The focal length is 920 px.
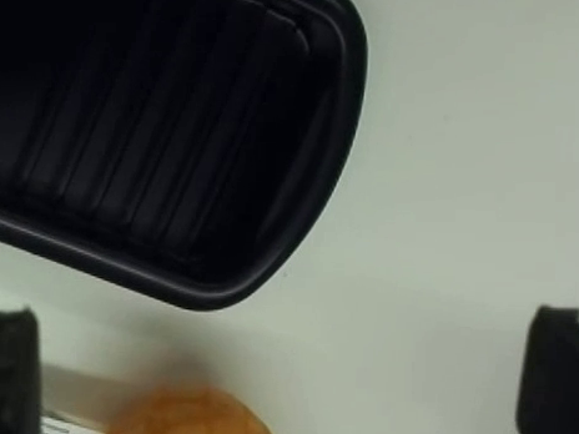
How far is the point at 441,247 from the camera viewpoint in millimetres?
489

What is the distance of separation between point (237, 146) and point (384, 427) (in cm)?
17.9

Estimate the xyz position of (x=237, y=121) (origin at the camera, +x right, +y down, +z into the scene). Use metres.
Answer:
(-0.024, -0.043, 0.419)

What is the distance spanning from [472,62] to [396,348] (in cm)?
14.7

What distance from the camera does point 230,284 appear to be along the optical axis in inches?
16.38

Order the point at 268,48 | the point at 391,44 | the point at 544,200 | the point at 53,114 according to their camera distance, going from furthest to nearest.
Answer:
the point at 544,200 → the point at 391,44 → the point at 268,48 → the point at 53,114

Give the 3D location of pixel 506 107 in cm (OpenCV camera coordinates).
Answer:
(10.3, -5.4, 48.4)

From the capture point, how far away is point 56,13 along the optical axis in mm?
375

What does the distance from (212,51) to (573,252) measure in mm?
233

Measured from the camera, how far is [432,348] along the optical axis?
50.1 centimetres

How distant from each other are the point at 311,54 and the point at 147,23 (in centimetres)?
7.6

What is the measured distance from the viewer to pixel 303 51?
42.1 centimetres

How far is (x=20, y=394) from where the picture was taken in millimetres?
127

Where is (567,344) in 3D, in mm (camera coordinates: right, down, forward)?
(43, 20, 157)

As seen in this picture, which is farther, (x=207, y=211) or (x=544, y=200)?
(x=544, y=200)

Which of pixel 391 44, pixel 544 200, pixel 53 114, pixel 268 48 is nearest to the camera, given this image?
pixel 53 114

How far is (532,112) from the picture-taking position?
49.2 centimetres

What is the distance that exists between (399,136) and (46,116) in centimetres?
17.4

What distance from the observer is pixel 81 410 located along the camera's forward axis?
42.7 centimetres

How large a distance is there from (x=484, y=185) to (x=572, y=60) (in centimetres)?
7.4

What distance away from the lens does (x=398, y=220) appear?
47.4 centimetres

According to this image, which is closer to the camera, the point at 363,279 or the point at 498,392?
the point at 363,279

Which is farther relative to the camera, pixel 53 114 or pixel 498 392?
pixel 498 392
